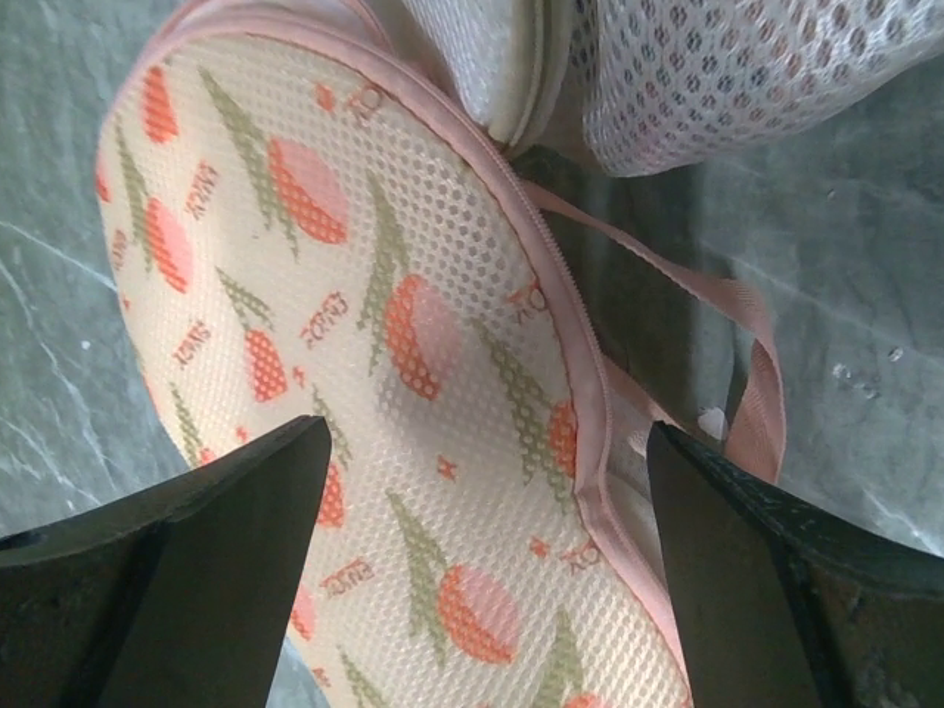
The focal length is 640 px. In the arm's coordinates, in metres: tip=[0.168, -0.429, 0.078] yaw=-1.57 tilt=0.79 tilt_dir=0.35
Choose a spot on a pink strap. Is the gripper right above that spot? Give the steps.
Pink strap: at (755, 438)
Spot straight below the gripper: (492, 428)
Error right in the image ≈ 0.061 m
Error up in the image ≈ -0.013 m
Image right, in the arm's axes = (cos(yaw), sin(yaw)) = (cos(-1.57), sin(-1.57)) = (0.001, -1.000)
Image up, in the arm's axes = (-sin(yaw), cos(yaw)) = (1.000, 0.001)
Move = error right × image right + error up × image up = 0.061 × (0.001, -1.000) + (-0.013) × (1.000, 0.001) = (-0.013, -0.061) m
New position = tip + move = (0.168, -0.429) + (-0.013, -0.061) = (0.155, -0.490) m
Length of the move = √((-0.013)² + (-0.061)²) = 0.062 m
Lined up (within 0.02 m)? 0.062 ≥ 0.02, so no
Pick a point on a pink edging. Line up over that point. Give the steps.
Pink edging: at (590, 471)
Spot straight below the gripper: (492, 428)
Error right in the image ≈ 0.023 m
Error up in the image ≈ -0.009 m
Image right, in the arm's axes = (cos(yaw), sin(yaw)) = (cos(-1.57), sin(-1.57)) = (0.001, -1.000)
Image up, in the arm's axes = (-sin(yaw), cos(yaw)) = (1.000, 0.001)
Move = error right × image right + error up × image up = 0.023 × (0.001, -1.000) + (-0.009) × (1.000, 0.001) = (-0.009, -0.023) m
New position = tip + move = (0.168, -0.429) + (-0.009, -0.023) = (0.159, -0.452) m
Length of the move = √((-0.009)² + (-0.023)²) = 0.025 m
Lined up before the move (within 0.02 m)? 0.025 ≥ 0.02, so no
